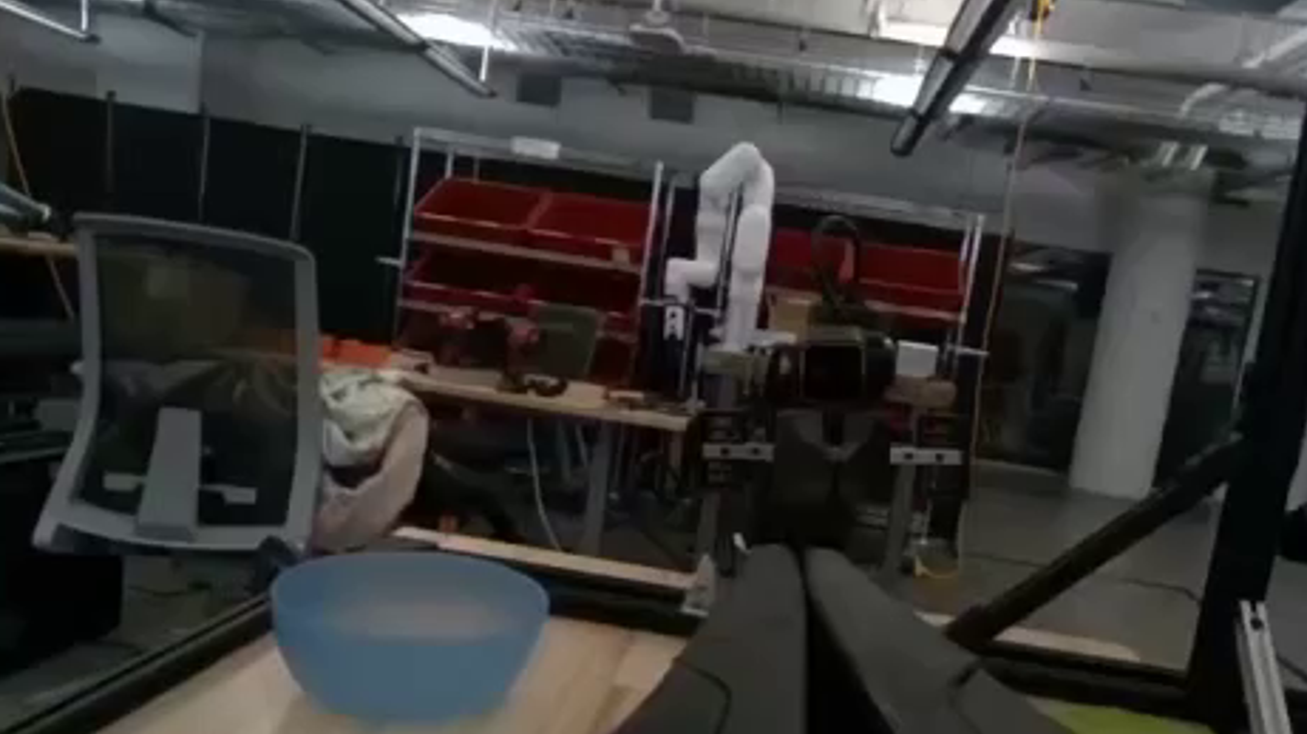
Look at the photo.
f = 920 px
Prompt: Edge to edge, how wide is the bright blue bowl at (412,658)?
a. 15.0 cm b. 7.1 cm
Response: a

